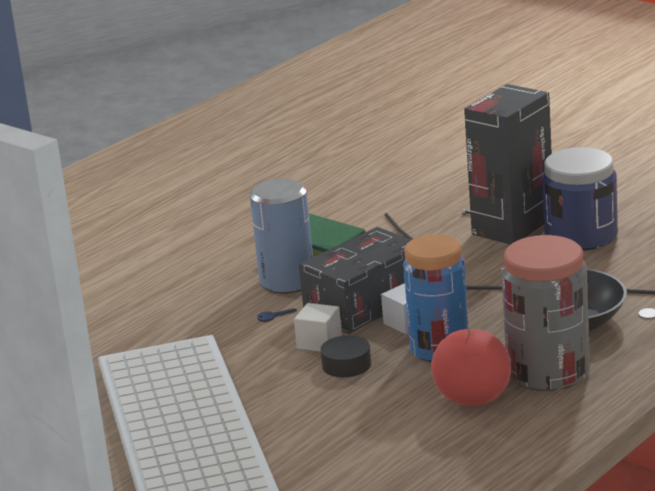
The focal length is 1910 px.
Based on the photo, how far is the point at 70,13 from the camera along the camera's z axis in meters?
5.56

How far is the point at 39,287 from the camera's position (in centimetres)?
125.2

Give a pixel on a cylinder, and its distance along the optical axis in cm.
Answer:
(345, 356), 204.0 cm

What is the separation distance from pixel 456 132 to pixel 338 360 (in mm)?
670

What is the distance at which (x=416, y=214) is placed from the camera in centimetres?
239.6

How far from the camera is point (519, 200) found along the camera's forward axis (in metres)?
2.28

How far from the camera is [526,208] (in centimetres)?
229.7

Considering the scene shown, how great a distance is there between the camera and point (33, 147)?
1201 millimetres

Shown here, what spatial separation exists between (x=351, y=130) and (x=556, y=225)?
48.7 cm

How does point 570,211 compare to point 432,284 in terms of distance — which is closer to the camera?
point 432,284

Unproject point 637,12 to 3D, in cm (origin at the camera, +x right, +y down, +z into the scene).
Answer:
(48.6, -36.6, 299.6)

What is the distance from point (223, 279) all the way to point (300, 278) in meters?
0.11

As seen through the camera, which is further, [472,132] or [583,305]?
[472,132]

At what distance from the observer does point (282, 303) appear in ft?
7.25

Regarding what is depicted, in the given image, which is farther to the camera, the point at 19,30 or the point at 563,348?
the point at 19,30

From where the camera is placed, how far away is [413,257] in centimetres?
200.6

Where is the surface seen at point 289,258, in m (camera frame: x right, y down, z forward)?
(-0.044, 0.015, 2.208)

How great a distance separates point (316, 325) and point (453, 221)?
35.1 cm

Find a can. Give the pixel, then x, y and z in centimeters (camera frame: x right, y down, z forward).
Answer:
(281, 233), at (-5.3, -1.4, 219.4)
